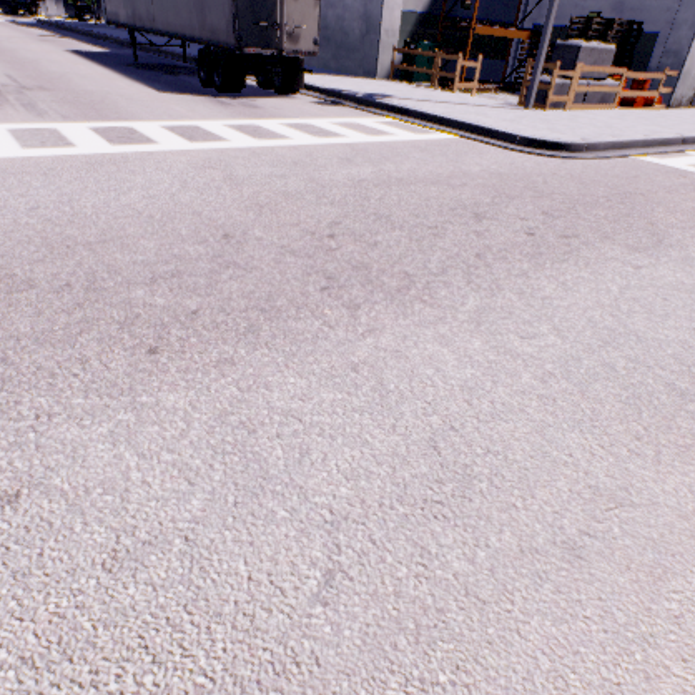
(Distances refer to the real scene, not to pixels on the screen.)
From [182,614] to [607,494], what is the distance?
232 centimetres

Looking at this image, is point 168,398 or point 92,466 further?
point 168,398

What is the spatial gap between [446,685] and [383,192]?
740 centimetres

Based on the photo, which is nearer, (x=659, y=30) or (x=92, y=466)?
(x=92, y=466)

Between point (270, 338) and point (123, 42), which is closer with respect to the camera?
point (270, 338)

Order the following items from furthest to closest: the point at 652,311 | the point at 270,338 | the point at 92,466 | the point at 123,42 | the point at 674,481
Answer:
1. the point at 123,42
2. the point at 652,311
3. the point at 270,338
4. the point at 674,481
5. the point at 92,466

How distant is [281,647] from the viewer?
200cm

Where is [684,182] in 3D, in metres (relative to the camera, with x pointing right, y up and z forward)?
(6.61, 3.18, 10.89)

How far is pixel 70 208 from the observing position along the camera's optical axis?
21.5 ft

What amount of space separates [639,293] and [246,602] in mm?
5122

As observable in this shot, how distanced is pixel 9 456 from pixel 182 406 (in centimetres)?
96

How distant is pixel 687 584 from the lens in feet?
7.96

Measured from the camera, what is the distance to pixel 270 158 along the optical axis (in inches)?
385

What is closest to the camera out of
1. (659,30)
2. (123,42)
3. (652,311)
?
(652,311)

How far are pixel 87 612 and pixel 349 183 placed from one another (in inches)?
299

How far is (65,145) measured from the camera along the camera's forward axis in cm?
943

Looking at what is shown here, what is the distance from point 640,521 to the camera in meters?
2.77

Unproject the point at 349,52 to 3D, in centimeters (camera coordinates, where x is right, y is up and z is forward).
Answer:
(9, 1242, 2415)

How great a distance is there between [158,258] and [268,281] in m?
1.20

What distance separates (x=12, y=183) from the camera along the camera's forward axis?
724 cm

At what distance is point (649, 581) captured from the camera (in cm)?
243

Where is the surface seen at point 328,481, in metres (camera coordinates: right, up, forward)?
(-0.11, -0.74, 2.85)

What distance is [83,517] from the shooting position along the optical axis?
2.50 m
